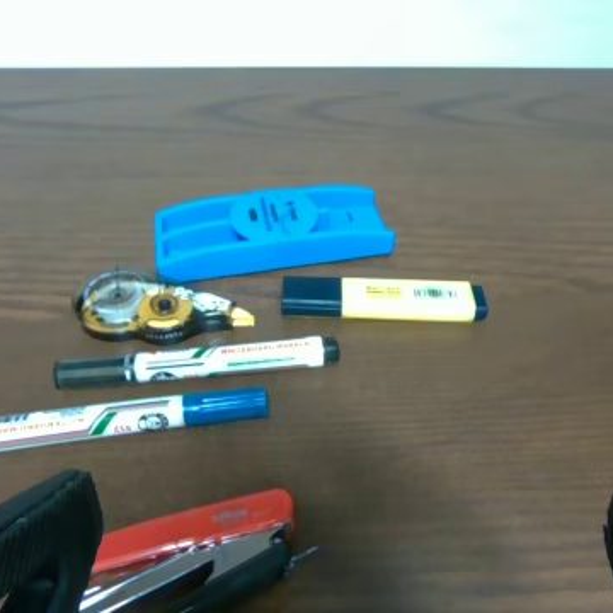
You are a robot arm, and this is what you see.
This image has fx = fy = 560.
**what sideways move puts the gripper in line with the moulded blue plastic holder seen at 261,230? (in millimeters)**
left: 52 millimeters

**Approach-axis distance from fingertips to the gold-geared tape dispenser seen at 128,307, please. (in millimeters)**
approximately 200 millimeters

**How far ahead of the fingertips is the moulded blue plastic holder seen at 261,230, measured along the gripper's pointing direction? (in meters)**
approximately 0.245 meters

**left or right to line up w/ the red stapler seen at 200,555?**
left

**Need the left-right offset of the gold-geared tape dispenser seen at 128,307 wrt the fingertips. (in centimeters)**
left: 12.0 centimeters

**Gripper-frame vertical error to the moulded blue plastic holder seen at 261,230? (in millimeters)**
down: 32 millimeters

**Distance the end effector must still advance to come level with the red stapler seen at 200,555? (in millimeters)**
approximately 71 millimeters

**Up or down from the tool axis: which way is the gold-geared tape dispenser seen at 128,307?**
down

